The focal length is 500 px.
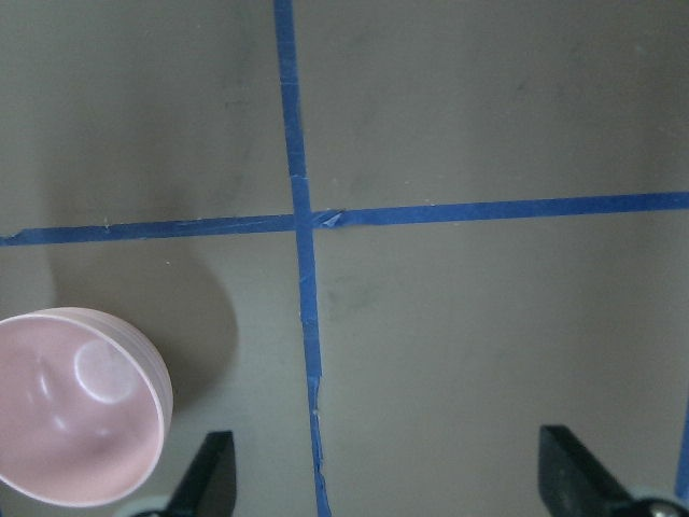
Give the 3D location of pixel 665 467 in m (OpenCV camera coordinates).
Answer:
(0.207, 0.135, 0.322)

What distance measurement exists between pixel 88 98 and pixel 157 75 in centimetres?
4.2

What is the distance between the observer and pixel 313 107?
273 millimetres

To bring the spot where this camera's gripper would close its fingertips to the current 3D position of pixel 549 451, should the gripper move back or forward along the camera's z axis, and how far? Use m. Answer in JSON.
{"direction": "back", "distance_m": 0.022}

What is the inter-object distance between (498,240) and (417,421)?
0.419 feet

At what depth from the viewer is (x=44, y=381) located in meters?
0.321

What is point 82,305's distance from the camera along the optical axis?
31.5cm

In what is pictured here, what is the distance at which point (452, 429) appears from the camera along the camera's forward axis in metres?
0.322

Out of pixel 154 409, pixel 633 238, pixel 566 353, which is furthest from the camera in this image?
pixel 154 409

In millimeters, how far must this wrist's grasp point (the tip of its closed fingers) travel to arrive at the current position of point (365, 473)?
195

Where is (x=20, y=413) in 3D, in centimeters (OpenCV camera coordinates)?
(-20.1, 9.5, 30.8)

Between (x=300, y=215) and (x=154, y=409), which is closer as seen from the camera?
(x=300, y=215)

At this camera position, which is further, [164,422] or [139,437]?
[139,437]

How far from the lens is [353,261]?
0.971 feet

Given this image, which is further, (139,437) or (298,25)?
(139,437)

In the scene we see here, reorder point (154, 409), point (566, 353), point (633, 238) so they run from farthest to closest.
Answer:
point (154, 409) → point (566, 353) → point (633, 238)

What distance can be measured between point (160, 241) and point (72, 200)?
57mm

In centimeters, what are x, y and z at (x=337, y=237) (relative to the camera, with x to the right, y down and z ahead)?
(-0.5, -1.3, 29.3)

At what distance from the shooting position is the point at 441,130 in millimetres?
273

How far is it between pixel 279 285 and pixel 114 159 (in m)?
0.119

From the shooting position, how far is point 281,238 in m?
0.295

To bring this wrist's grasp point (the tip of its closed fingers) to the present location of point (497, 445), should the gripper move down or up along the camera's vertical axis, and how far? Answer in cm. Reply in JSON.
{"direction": "down", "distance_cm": 6.2}

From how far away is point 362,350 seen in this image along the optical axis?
311 mm

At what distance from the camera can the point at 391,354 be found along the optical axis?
31.1 cm

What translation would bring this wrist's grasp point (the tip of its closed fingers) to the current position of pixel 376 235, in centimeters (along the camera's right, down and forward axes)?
(0.5, -7.2, 13.0)

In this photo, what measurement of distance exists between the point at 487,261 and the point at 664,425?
15.9 cm

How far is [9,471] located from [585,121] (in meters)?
0.383
